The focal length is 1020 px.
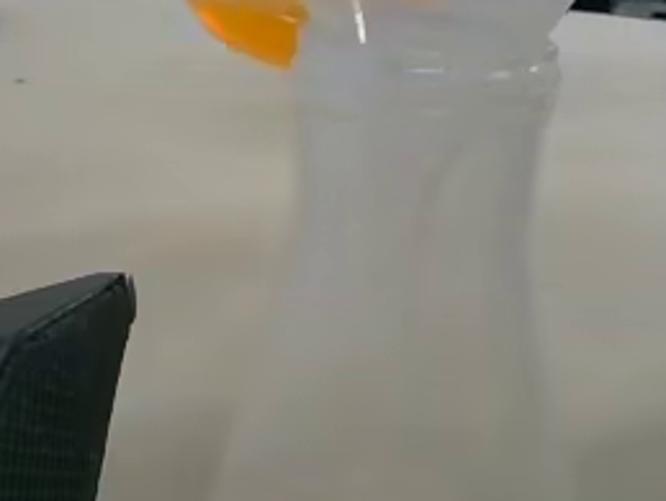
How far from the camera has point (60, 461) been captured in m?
0.08

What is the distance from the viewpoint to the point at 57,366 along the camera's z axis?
0.269ft

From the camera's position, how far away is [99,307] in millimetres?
94

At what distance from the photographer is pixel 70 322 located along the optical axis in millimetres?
86

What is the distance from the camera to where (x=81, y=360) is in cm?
8.8

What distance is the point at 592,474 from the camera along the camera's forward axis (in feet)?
0.90

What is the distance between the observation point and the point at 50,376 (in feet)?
0.26

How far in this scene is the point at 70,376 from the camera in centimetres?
8.4
